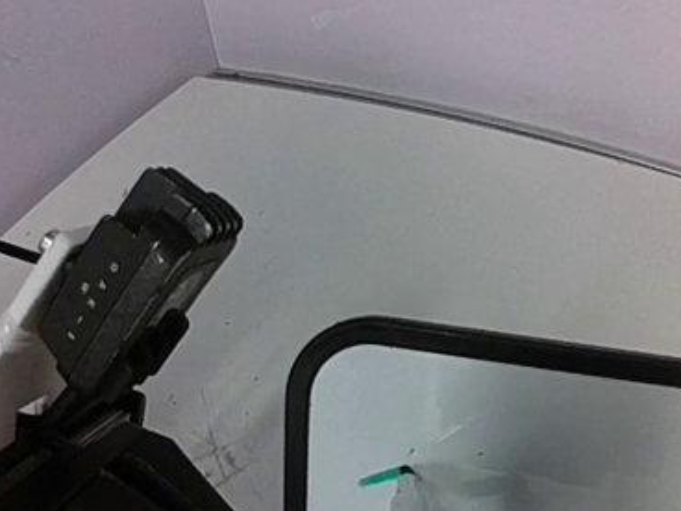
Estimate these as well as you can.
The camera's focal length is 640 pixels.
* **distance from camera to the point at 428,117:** 57.2 cm
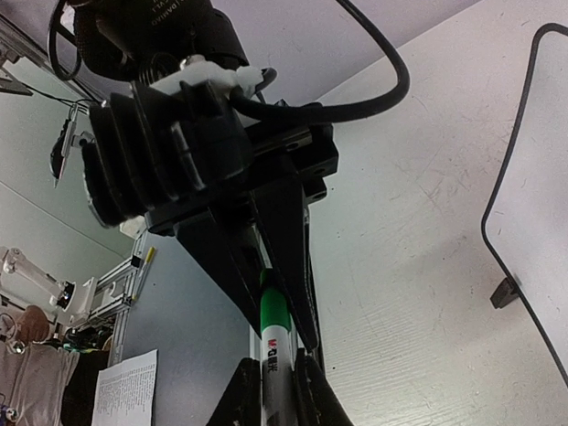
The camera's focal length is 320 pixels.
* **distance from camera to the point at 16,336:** 62.3 cm
